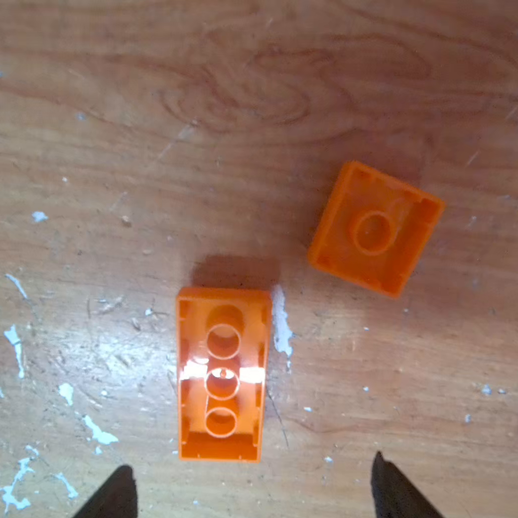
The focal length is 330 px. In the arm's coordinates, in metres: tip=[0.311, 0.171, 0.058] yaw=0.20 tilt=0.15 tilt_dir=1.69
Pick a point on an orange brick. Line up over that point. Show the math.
Orange brick: at (223, 318)
Going straight down, the gripper lands at: (256, 403)
Error right in the image ≈ -0.012 m
Error up in the image ≈ 0.033 m
Image right, in the arm's axes = (cos(yaw), sin(yaw)) = (cos(0.20), sin(0.20)) = (0.980, 0.199)
Image up, in the arm's axes = (-sin(yaw), cos(yaw)) = (-0.199, 0.980)
Move = error right × image right + error up × image up = -0.012 × (0.980, 0.199) + 0.033 × (-0.199, 0.980) = (-0.018, 0.030) m
Goal = tip + move = (0.311, 0.171) + (-0.018, 0.030) = (0.293, 0.201) m
Distance to move = √((-0.018)² + 0.030²) = 0.035 m
Already lined up (within 0.02 m)? 0.035 ≥ 0.02, so no
